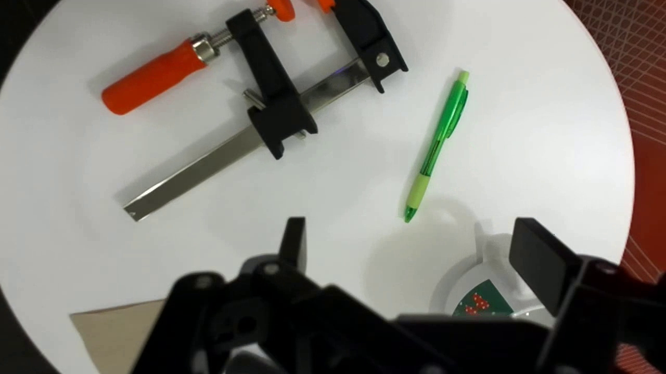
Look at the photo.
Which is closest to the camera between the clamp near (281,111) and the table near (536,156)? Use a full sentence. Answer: In the depth comparison of the clamp near (281,111) and the table near (536,156), the closer one is the clamp.
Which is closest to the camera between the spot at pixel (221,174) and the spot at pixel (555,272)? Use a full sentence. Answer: In the depth comparison of the spot at pixel (221,174) and the spot at pixel (555,272), the closer one is the spot at pixel (555,272).
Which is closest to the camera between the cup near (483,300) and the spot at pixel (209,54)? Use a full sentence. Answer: In the depth comparison of the cup near (483,300) and the spot at pixel (209,54), the closer one is the spot at pixel (209,54).
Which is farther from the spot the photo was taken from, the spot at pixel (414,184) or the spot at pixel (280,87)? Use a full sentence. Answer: Between the spot at pixel (414,184) and the spot at pixel (280,87), the one lying at greater depth is the spot at pixel (414,184).
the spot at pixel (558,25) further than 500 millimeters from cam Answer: no
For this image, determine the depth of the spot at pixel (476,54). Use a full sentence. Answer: The spot at pixel (476,54) lies at roughly 290 millimeters from the camera.
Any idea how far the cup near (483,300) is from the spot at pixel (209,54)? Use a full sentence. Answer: The spot at pixel (209,54) lies at a distance from the cup near (483,300) of about 285 millimeters.
